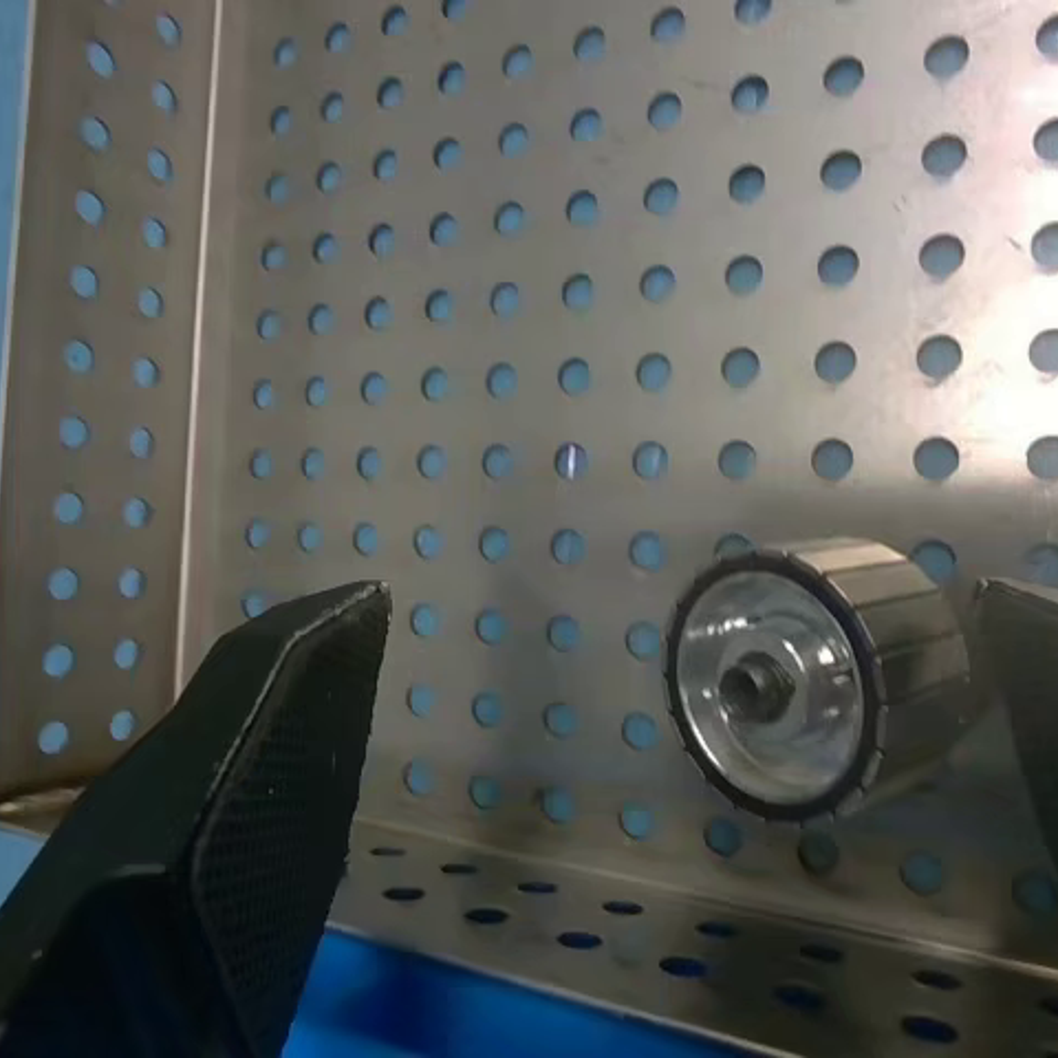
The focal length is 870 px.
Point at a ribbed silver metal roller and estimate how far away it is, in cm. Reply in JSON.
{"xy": [821, 693], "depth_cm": 10.2}
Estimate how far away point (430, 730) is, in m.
0.162
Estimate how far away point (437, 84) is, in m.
0.168
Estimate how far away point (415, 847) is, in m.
0.152
